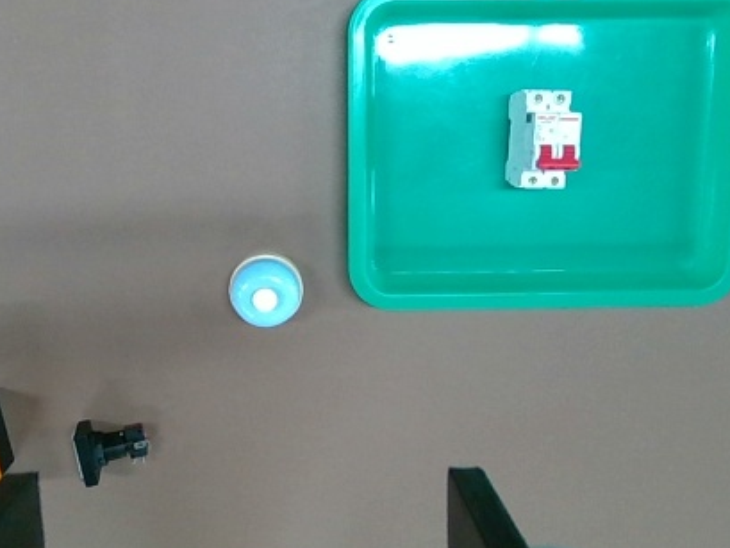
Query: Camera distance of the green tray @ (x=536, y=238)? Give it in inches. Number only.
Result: 24.4
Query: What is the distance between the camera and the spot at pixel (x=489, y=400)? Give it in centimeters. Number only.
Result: 65.4
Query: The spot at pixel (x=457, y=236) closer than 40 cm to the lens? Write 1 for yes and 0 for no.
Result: 0
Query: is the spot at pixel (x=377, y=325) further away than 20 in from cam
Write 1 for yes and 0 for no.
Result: 1
